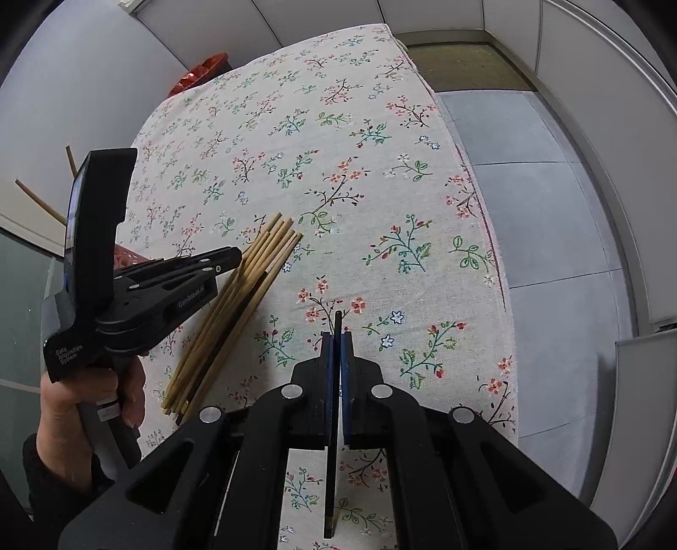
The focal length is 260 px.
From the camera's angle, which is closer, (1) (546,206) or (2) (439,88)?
(1) (546,206)

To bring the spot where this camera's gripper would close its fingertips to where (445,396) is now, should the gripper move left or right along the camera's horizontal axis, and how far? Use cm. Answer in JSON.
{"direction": "right", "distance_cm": 6.9}

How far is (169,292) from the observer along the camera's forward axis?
0.11m

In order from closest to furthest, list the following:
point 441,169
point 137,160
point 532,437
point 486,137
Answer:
point 441,169, point 532,437, point 137,160, point 486,137

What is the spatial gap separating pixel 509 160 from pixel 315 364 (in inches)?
25.84

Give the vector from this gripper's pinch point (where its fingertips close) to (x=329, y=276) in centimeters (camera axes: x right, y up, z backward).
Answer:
(-0.8, 3.6, -7.3)

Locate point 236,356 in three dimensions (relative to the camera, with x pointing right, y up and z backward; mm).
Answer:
(-90, -71, -212)

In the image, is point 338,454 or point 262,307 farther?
point 262,307

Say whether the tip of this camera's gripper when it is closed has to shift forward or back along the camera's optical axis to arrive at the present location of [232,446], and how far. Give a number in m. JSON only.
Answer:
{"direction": "back", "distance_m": 0.067}

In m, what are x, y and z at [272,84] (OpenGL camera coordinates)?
(-0.106, 0.307, -0.324)

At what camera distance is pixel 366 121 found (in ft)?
0.78

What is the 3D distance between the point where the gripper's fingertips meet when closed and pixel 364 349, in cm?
5.3

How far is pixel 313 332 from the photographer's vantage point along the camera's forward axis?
19.3 centimetres

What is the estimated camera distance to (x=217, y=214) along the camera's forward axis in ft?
0.90

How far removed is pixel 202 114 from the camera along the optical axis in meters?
0.38

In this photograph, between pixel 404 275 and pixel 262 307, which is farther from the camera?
pixel 262 307

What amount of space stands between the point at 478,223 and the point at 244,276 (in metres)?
0.20

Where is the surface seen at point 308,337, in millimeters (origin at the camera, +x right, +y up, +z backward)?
(-23, -46, -193)

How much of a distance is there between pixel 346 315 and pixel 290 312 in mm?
47

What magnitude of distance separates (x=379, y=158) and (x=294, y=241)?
0.11 metres

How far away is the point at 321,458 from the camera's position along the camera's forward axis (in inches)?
6.32

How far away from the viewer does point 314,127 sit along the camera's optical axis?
26.0 cm

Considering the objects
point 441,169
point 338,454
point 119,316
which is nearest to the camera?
point 119,316

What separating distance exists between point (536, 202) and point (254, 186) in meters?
0.56

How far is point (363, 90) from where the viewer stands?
0.26m

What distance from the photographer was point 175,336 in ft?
0.81

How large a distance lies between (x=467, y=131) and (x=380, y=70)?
41.7 cm
